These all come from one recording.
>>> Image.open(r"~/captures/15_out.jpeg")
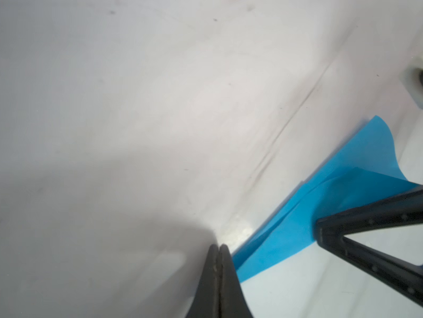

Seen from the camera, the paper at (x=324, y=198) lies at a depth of 5.1 inches.
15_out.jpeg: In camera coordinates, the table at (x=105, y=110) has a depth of 3.1 inches.
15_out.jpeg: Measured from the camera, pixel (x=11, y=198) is 2.7 inches away.
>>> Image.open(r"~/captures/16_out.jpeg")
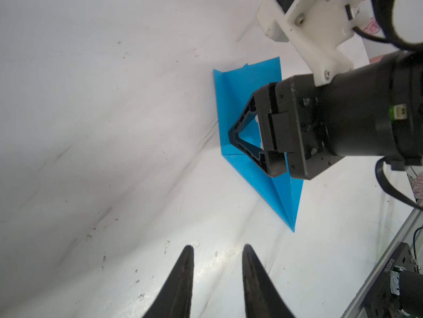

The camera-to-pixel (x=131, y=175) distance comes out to 6.1 inches.
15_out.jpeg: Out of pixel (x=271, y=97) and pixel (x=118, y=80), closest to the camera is pixel (x=118, y=80).
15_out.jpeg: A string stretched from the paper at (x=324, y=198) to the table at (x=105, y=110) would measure 5.8 inches.
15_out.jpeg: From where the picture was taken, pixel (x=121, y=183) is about 3.2 inches away.
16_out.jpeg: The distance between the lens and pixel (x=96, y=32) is 6.3 inches.
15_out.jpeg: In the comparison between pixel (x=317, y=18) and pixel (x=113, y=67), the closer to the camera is pixel (x=113, y=67).
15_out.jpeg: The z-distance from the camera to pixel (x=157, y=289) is 3.5 inches.
